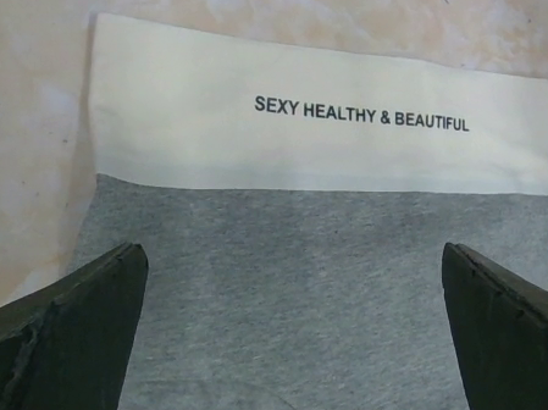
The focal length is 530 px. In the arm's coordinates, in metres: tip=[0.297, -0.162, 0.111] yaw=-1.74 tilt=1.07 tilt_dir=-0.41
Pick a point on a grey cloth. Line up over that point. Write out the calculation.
Grey cloth: pixel (292, 381)
Where the gripper would land: (206, 263)
Gap right in the picture ≈ 0.043 m
Gap up in the picture ≈ -0.055 m
Picture right, in the arm's axes = (cos(yaw), sin(yaw)) = (cos(-1.74), sin(-1.74)) = (-0.168, -0.986)
Picture up, in the arm's axes = (-sin(yaw), cos(yaw)) = (0.986, -0.168)
Move = gap right · picture right + gap up · picture up = 0.043 · (-0.168, -0.986) + (-0.055) · (0.986, -0.168) = (-0.061, -0.033) m
Goal = tip + move = (0.297, -0.162) + (-0.061, -0.033) = (0.236, -0.195) m
Distance to move = √((-0.061)² + (-0.033)²) = 0.069 m
Already lined up (within 0.02 m)? 0.069 ≥ 0.02, so no
